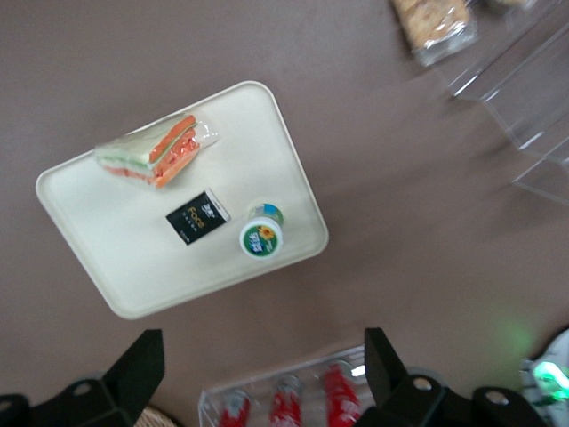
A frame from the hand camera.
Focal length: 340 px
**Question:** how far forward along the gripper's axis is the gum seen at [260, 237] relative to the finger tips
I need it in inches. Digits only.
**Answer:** 11.2

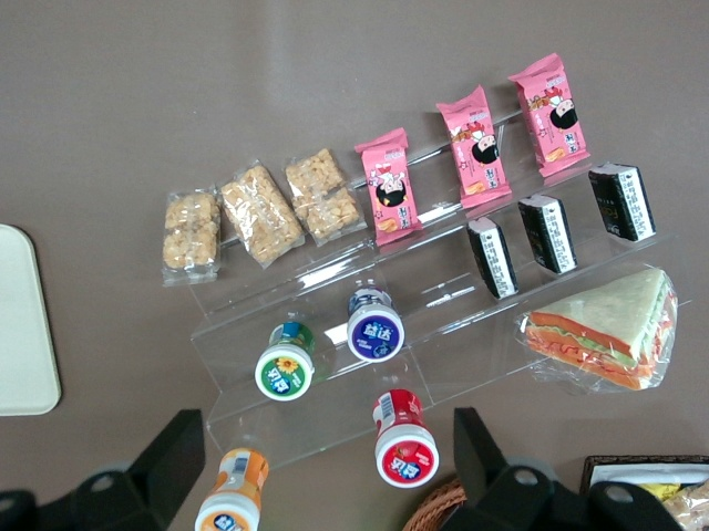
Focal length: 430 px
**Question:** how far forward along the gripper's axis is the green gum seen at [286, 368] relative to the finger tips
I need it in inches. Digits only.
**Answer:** 9.7

